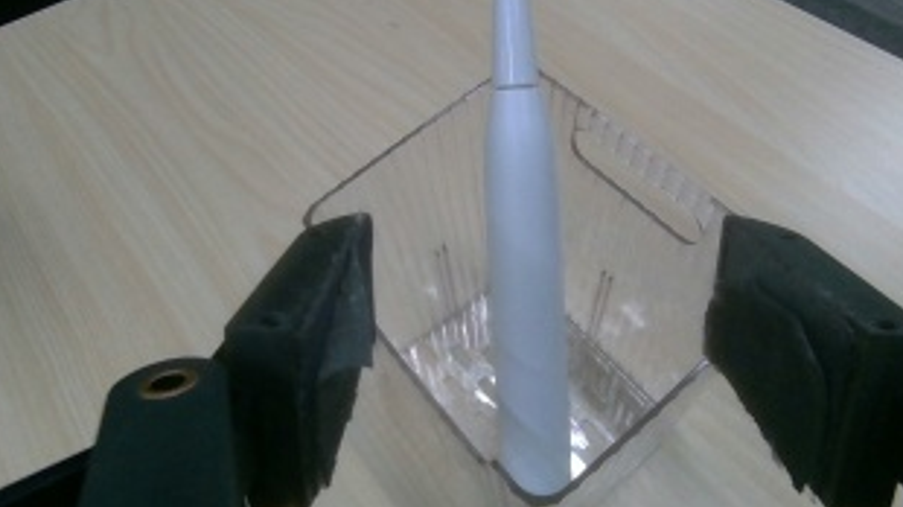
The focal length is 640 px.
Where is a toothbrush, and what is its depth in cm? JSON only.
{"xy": [519, 260], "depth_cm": 19.9}
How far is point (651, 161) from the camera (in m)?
0.19
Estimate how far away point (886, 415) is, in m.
0.07
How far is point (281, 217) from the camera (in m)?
0.32
